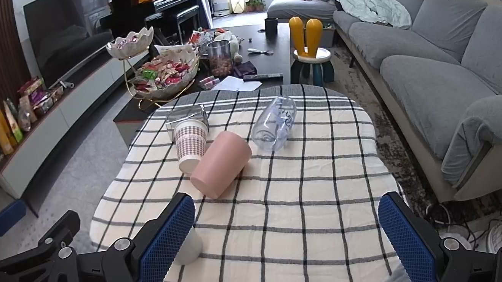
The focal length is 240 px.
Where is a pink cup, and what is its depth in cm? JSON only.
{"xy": [222, 164], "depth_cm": 37.1}
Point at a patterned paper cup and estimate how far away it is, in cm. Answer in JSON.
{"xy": [190, 144], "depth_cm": 41.2}
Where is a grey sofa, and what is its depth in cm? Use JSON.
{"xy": [473, 66], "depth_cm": 102.1}
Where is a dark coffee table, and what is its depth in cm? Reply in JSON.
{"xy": [260, 58], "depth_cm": 110.0}
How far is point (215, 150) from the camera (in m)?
0.385
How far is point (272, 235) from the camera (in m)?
0.327
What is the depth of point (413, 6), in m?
1.705
